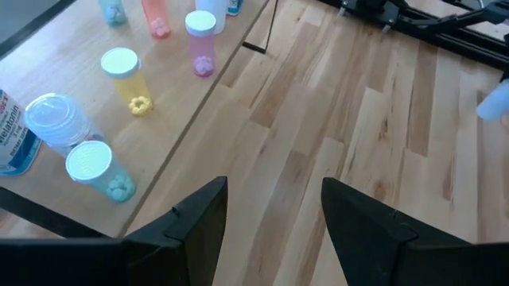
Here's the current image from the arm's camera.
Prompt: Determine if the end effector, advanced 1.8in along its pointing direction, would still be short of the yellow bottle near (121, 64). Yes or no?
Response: Yes.

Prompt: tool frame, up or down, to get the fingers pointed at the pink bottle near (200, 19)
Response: Up.

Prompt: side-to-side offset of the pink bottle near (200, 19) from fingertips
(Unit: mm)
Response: 59mm to the left.

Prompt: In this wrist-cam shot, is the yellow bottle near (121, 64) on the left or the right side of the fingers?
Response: Left.

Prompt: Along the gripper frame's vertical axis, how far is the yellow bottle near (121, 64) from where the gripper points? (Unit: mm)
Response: 47mm up.

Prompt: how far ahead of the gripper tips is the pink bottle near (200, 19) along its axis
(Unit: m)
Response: 0.152m.

